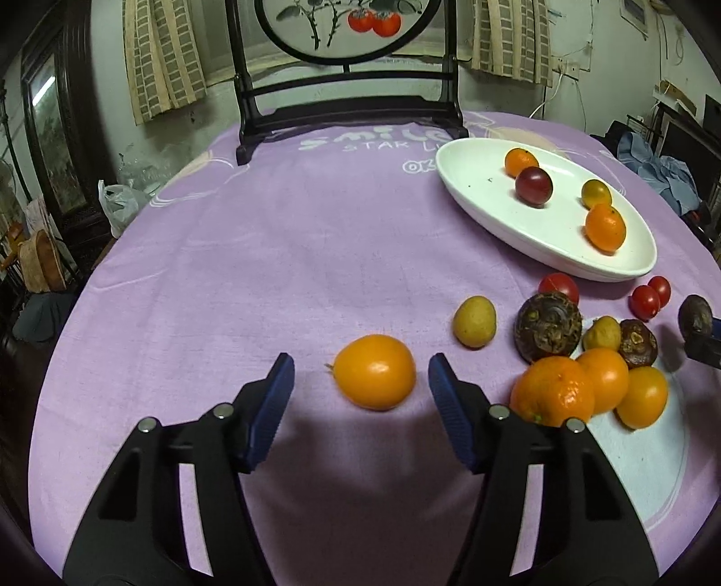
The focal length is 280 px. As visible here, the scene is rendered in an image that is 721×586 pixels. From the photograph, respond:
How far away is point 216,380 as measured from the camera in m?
0.136

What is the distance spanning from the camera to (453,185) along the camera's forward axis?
0.642 ft

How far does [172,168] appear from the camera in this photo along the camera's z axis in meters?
0.968

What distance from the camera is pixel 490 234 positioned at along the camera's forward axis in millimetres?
209

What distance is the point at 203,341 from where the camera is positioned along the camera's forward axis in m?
0.153

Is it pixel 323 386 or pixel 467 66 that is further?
pixel 467 66

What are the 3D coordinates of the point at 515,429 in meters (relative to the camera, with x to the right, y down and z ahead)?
(0.044, 0.040, 0.062)

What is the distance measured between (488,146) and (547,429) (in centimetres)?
33.6

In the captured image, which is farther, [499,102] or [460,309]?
[499,102]

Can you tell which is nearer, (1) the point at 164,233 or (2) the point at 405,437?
(2) the point at 405,437

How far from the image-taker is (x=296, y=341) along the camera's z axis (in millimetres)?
154

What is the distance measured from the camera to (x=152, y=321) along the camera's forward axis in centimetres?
16.2

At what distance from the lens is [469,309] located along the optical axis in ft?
0.461

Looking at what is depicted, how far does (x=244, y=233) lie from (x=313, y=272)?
8.6cm

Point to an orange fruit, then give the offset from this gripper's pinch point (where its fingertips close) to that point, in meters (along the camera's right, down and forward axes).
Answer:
(373, 371), offset (0.006, 0.001, -0.017)

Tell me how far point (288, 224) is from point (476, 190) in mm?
185

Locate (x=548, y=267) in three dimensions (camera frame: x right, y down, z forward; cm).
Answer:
(14.7, -1.5, 18.0)

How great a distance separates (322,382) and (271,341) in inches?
1.59
